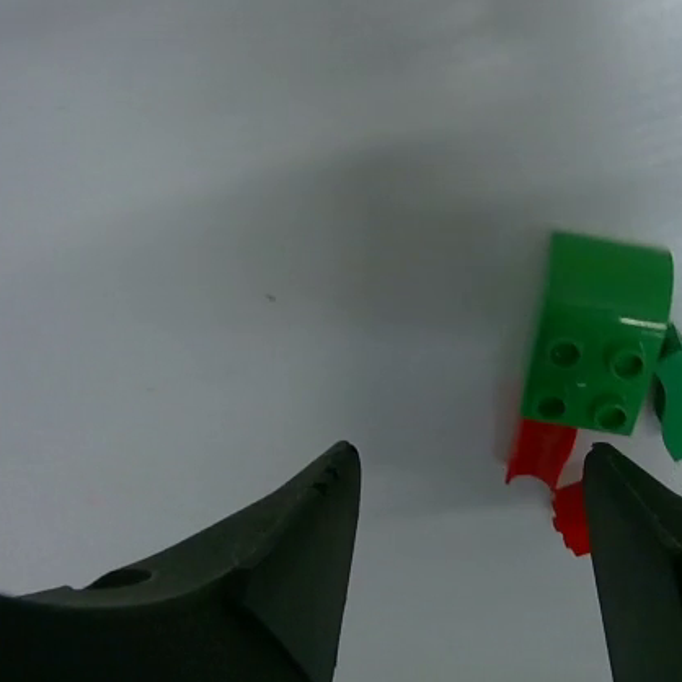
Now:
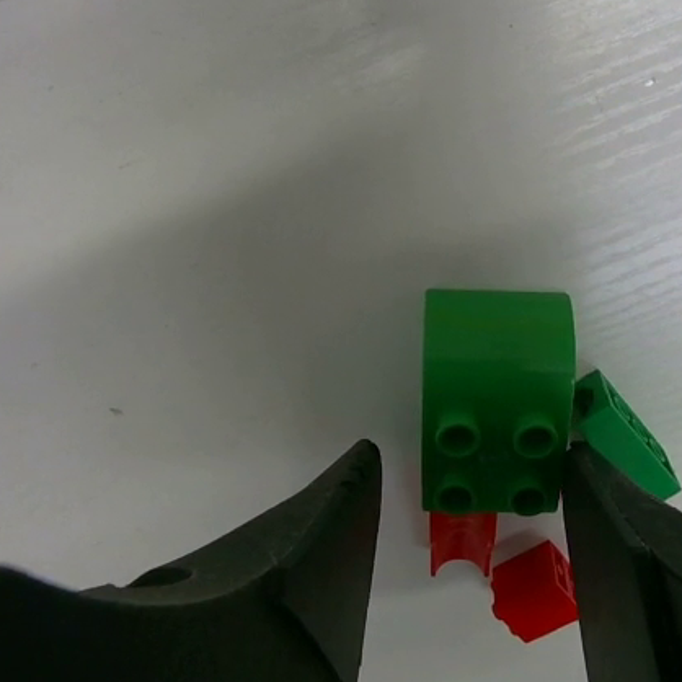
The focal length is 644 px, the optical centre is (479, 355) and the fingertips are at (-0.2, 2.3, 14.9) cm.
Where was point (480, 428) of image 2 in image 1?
[584, 349]
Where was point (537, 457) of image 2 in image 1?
[627, 380]
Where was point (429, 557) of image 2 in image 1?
[506, 466]
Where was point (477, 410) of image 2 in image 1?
[583, 334]
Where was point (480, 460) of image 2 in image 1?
[577, 378]
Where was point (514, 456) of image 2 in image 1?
[609, 376]
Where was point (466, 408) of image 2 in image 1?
[574, 332]
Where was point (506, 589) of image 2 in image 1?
[565, 510]
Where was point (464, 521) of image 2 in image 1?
[545, 436]
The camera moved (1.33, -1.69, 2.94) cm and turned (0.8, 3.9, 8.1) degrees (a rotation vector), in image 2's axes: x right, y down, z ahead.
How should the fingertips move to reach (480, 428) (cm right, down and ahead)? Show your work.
Same point in image 1: (584, 349)
Lens distortion: small
Without the rotation = (584, 349) rotated by (-0.8, -3.9, -8.1) degrees = (538, 346)
Shift in y = 346 − 428 = -82 px
Pixels from centre = 346 − 355 = -9 px
Depth = (focal length × move down − pixels from centre × move ahead) ÷ shift = (644 × (-1.69) − (-9) × 2.94) ÷ (-82) = (-1088.36 − (-26.46)) ÷ (-82) = -1061.9 ÷ (-82) = 13.0 cm
Right of the camera = (x − centre x) × depth ÷ focal length = (480 − 479) × 13.0 ÷ 644 = 0.0 cm
Down from the camera = (y − centre y) × depth ÷ focal length = (428 − 355) × 13.0 ÷ 644 = 1.5 cm
Offset = (right, down, depth) − fingertips = (0.0, 1.5, 13.0) − (-0.2, 2.3, 14.9) = (0.2, -0.8, -1.9) cm
Would closing now pinch that exact spot? no
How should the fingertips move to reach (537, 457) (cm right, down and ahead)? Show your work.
Same point in image 1: (627, 380)
Lens distortion: small
Without the rotation = (627, 380) rotated by (-0.8, -3.9, -8.1) degrees = (584, 371)
Shift in y = 371 − 457 = -86 px
Pixels from centre = 371 − 355 = 16 px
Depth = (focal length × move down − pixels from centre × move ahead) ÷ shift = (644 × (-1.69) − 16 × 2.94) ÷ (-86) = (-1088.36 − 47.04) ÷ (-86) = -1135.4 ÷ (-86) = 13.2 cm
Right of the camera = (x − centre x) × depth ÷ focal length = (537 − 479) × 13.2 ÷ 644 = 1.2 cm
Down from the camera = (y − centre y) × depth ÷ focal length = (457 − 355) × 13.2 ÷ 644 = 2.1 cm
Offset = (right, down, depth) − fingertips = (1.2, 2.1, 13.2) − (-0.2, 2.3, 14.9) = (1.4, -0.2, -1.7) cm
Would closing now pinch that exact spot? maybe
